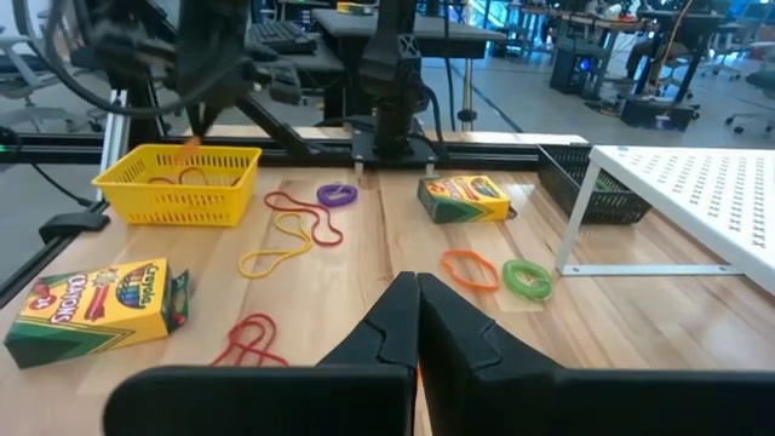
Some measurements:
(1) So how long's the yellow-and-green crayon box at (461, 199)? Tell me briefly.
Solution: 10.7 cm or so.
